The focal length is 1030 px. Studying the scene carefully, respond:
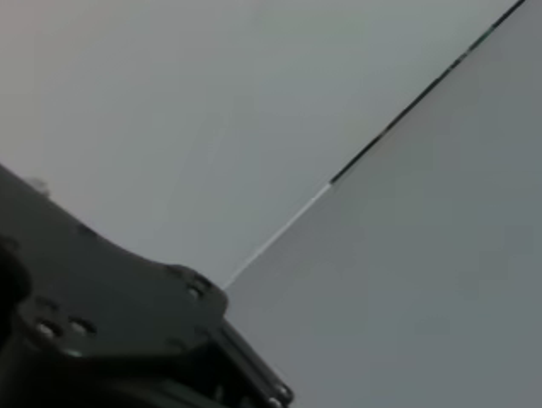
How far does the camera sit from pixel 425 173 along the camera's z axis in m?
0.821

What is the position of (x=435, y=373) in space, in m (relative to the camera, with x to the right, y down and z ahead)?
(0.115, 0.119, 0.719)

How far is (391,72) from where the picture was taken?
33.81 inches

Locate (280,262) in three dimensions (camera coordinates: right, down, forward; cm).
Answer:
(0.8, 4.7, 84.0)

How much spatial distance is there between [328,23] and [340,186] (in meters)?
0.137

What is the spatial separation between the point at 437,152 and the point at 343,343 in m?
0.177

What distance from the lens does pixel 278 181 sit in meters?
0.857

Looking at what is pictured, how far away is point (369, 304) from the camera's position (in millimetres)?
778

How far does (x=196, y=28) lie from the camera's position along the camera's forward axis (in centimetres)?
76.9

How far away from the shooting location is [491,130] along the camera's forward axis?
0.814 metres

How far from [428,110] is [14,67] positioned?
33.4 cm

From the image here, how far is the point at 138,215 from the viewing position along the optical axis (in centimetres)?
82.1

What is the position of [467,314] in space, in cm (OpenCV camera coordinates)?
(14.1, 8.0, 73.2)

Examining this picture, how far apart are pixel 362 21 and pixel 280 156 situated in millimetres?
128

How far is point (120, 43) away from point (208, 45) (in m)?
0.066

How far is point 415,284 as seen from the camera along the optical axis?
2.522 feet

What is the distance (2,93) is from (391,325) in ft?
1.040

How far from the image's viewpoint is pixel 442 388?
0.709 m
